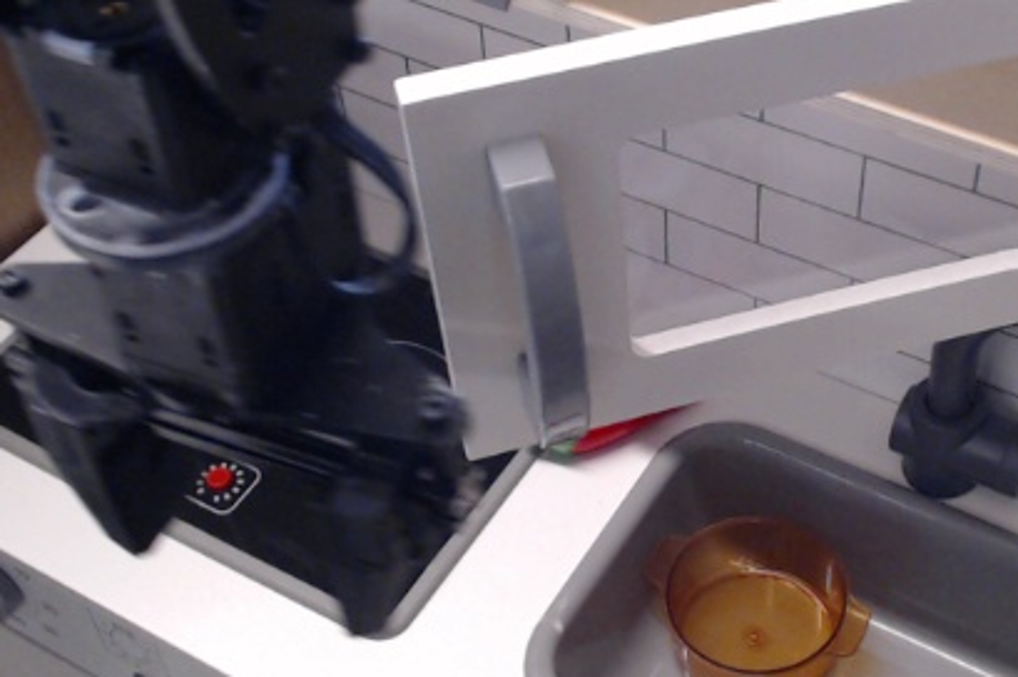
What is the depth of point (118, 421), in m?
0.31
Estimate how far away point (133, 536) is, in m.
0.33
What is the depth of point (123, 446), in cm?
31.5
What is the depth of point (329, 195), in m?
0.28
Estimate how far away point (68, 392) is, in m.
0.30
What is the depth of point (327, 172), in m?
0.28
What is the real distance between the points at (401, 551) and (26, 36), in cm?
11.7
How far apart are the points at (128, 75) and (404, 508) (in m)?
0.10
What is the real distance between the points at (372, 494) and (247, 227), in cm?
5.9
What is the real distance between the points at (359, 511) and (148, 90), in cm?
9.2
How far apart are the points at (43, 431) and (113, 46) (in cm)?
11.4
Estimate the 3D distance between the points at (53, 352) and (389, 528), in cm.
7.8
